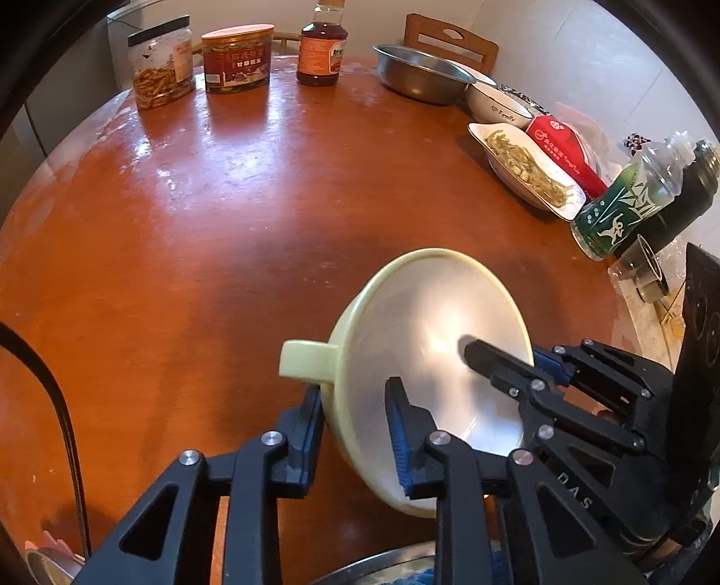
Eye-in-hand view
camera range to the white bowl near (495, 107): 11 inches.
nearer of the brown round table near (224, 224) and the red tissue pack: The brown round table.
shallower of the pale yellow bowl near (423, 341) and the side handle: The side handle.
